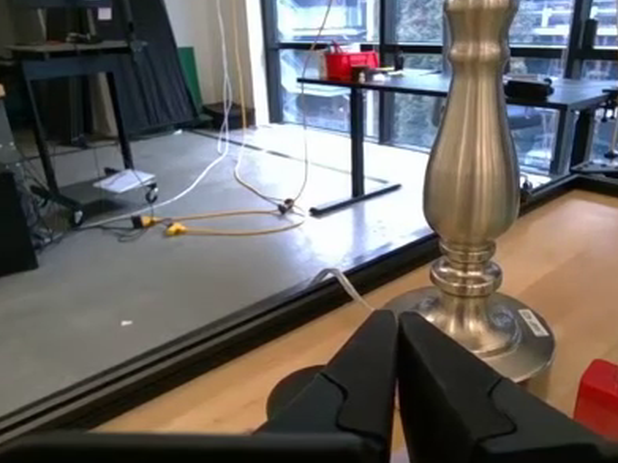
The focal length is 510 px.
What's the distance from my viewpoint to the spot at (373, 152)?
4.24 m

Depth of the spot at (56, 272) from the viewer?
2.52 m

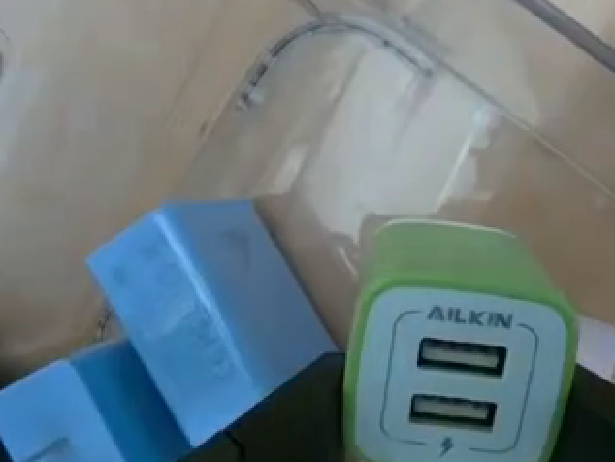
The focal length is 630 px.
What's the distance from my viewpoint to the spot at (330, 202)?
0.18 m

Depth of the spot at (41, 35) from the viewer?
0.20 m

